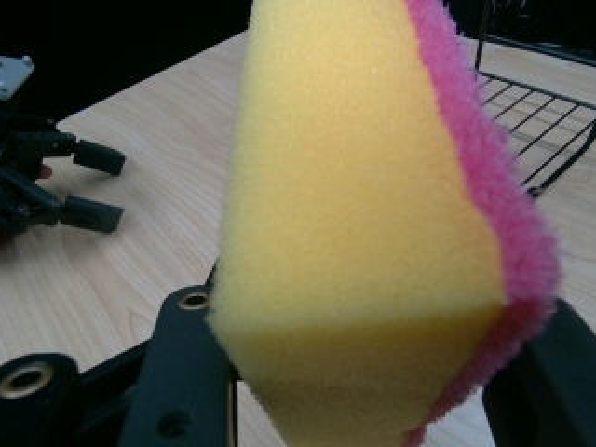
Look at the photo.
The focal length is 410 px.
Prompt: Which is more close to camera, the spot at (127, 114) or the spot at (27, 321)?
[A] the spot at (127, 114)
[B] the spot at (27, 321)
Response: B

Prompt: What's the depth to the spot at (51, 202)?
[A] 0.291m
[B] 0.061m
[C] 0.133m
[D] 0.635m
Response: A

Prompt: Would the spot at (155, 246) be farther from the viewpoint than the spot at (591, 45)?
[A] No
[B] Yes
Response: A

